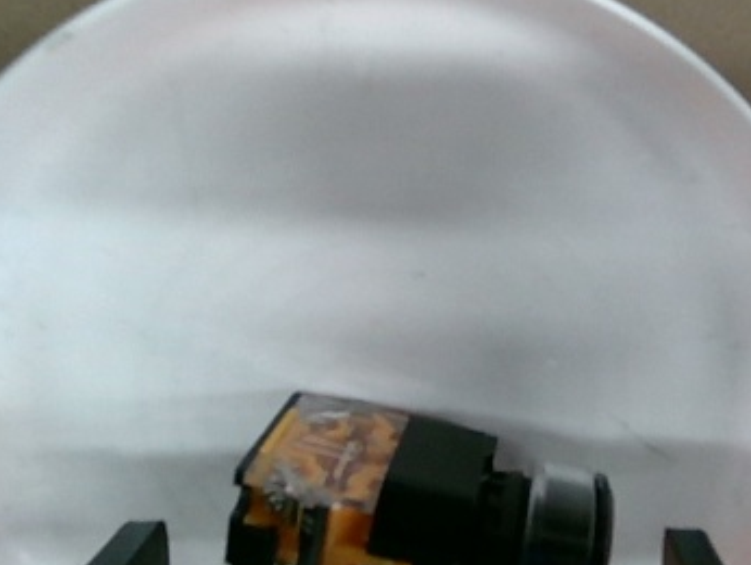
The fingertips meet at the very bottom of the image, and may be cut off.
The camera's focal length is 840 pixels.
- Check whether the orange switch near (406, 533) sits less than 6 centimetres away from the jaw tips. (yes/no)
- Yes
